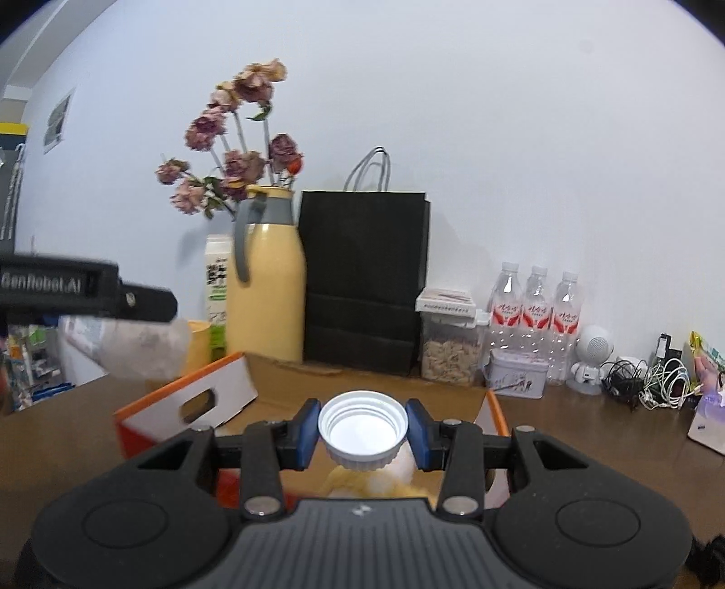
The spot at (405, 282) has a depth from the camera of 0.575m.
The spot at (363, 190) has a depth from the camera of 0.681m.
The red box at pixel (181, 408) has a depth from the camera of 0.312m.
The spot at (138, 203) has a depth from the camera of 0.883m.
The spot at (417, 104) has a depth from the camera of 0.607m.
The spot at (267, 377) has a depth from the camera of 0.438m.
